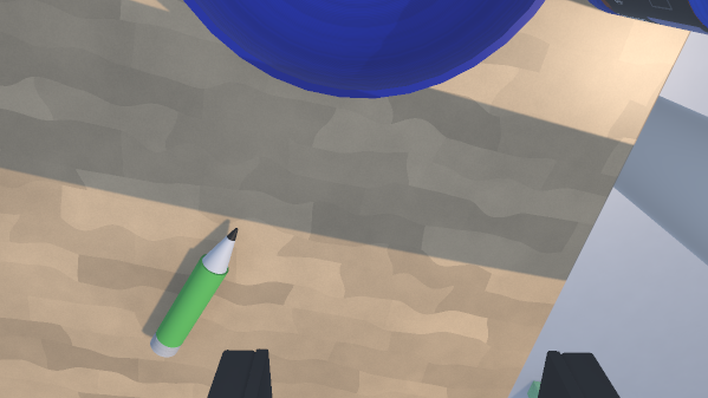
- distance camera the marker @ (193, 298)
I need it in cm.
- 26.7 cm, roughly.
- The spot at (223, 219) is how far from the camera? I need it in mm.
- Roughly 266 mm from the viewpoint.
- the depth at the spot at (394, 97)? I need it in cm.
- About 24.0 cm from the camera.
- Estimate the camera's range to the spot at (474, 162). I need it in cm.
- The spot at (474, 162) sits about 25.6 cm away.
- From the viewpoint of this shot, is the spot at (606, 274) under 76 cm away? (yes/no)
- No
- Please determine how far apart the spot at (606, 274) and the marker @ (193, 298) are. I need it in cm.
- I'd say 141.3 cm.
